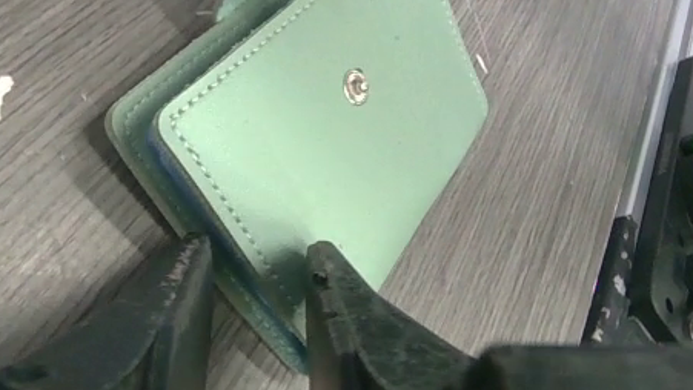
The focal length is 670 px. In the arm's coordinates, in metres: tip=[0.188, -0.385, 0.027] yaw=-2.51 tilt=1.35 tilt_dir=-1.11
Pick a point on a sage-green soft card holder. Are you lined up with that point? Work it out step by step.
Sage-green soft card holder: pixel (297, 131)
Going straight down, the gripper lands at: (256, 252)
Offset right in the picture ~ 0.005 m
Offset up in the picture ~ 0.029 m
Picture right, in the arm's axes = (cos(yaw), sin(yaw)) = (cos(-2.51), sin(-2.51)) = (-0.807, -0.590)
Picture up, in the arm's axes = (-sin(yaw), cos(yaw)) = (0.590, -0.807)
Move = offset right * picture right + offset up * picture up = 0.005 * (-0.807, -0.590) + 0.029 * (0.590, -0.807) = (0.013, -0.026) m
Goal = tip + move = (0.188, -0.385) + (0.013, -0.026) = (0.201, -0.411) m
Length of the move = sqrt(0.013**2 + (-0.026)**2) = 0.029 m
Lined up (within 0.02 m)? 0.029 >= 0.02, so no
